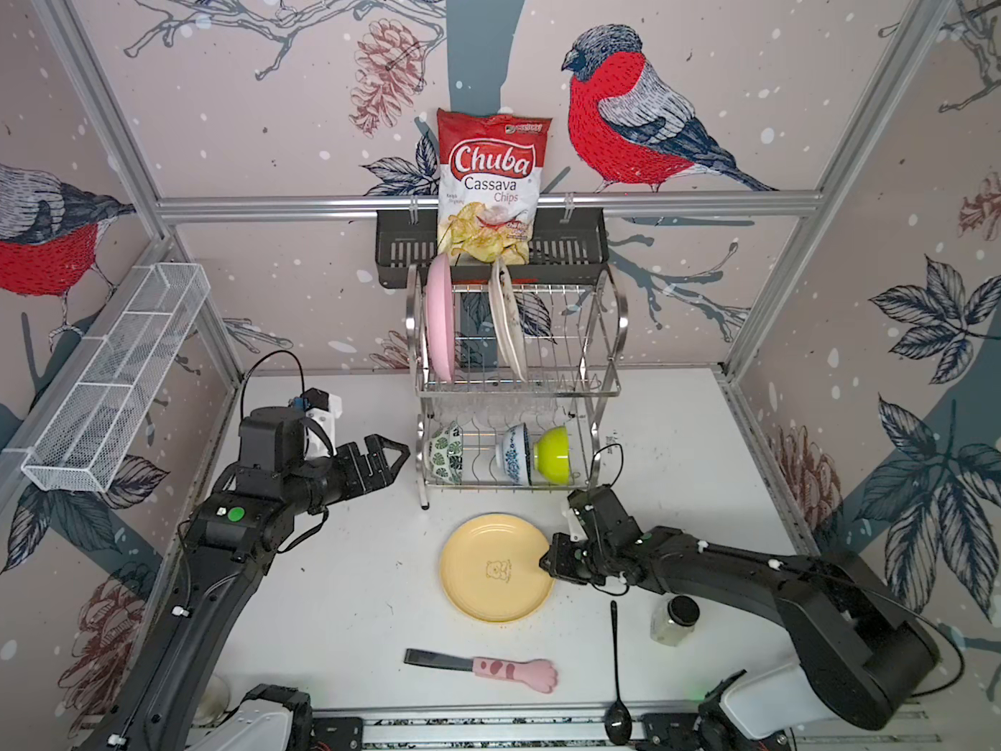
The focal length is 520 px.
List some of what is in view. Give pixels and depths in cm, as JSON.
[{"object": "pink cat paw spatula", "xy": [537, 674], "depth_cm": 79.4}, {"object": "small black lid jar", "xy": [662, 629], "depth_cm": 79.6}, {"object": "black spoon", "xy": [619, 727], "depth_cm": 75.9}]
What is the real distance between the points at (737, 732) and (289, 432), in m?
0.642
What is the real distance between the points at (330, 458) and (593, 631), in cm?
52.4
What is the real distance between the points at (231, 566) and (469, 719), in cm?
49.3
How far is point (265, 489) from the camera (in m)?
0.543
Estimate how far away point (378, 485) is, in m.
0.641
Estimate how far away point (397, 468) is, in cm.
66.2
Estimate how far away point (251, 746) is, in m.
0.559
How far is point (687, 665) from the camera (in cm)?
82.0
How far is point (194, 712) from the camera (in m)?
0.435
